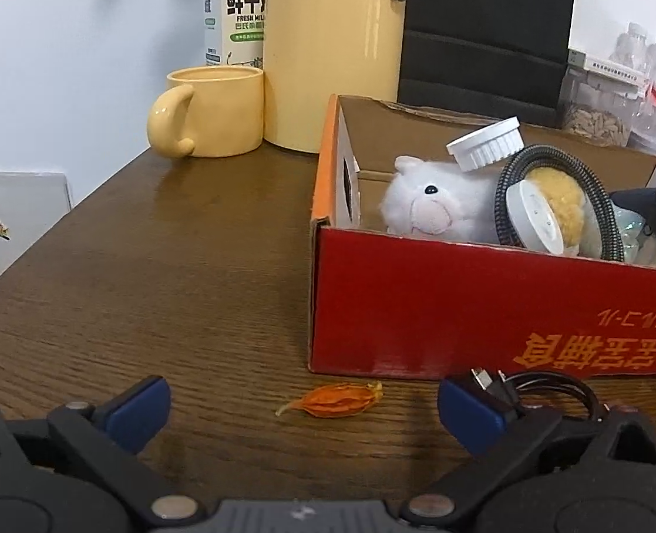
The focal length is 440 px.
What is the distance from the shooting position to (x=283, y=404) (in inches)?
6.63

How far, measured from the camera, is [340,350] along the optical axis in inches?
6.75

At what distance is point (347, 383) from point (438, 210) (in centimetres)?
9.4

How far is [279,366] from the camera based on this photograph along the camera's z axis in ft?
0.610

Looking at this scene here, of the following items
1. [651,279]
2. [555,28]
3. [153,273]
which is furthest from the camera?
[555,28]

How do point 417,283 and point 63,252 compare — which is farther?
point 63,252

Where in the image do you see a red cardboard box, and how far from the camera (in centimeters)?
[483,308], 15.4 centimeters

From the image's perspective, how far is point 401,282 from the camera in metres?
0.150

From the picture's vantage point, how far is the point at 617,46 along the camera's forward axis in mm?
512

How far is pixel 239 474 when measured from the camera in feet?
0.459

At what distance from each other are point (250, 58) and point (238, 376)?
38.8 centimetres

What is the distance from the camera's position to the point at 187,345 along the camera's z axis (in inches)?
7.55

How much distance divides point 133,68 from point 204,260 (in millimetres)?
554

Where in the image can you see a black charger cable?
(548,390)

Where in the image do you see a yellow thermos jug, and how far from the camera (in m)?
[336, 26], 0.347 m

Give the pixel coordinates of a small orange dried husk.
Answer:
(331, 399)

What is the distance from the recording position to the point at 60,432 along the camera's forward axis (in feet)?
0.241

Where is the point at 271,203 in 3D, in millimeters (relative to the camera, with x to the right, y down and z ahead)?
(-41, -46, 317)

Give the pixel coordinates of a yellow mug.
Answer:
(214, 113)

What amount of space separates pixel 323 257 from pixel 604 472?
10.8 centimetres

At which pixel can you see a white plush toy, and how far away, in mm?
(430, 202), 212 mm

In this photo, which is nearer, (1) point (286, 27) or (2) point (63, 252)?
(2) point (63, 252)

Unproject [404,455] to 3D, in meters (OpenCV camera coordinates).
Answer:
(0.029, 0.070, 0.151)
